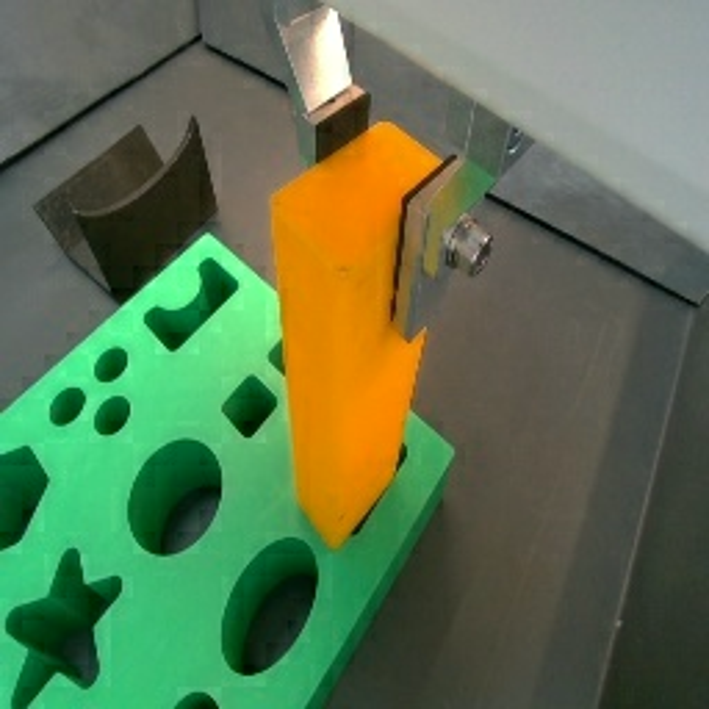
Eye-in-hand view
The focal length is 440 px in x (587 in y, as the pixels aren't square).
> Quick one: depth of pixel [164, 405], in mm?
Approximately 270 mm.
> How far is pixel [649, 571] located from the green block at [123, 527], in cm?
Close to 30.2 cm.
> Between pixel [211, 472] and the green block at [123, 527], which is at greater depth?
Pixel [211, 472] is further.
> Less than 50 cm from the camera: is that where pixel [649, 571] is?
yes
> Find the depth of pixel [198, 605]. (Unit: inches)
It's 8.5 in away.
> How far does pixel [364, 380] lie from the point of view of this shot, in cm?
Its depth is about 15.1 cm.
